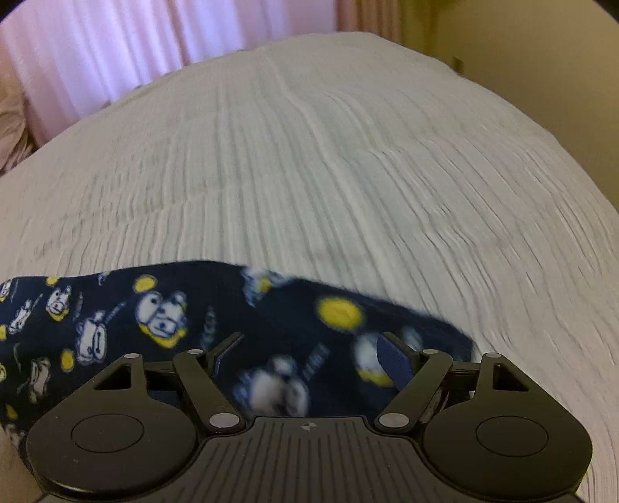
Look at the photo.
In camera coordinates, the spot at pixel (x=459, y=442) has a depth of 0.047 meters.
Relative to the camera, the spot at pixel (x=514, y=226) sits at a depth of 0.240 meters.
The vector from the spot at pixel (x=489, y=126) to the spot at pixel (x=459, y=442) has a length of 0.459 meters.
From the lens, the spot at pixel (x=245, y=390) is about 0.186 meters away.
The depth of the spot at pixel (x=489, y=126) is 0.340 meters.
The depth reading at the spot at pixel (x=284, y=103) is 0.430 meters.
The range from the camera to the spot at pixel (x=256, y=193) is 0.304 meters.
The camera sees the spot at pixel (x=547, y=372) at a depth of 0.158 meters.
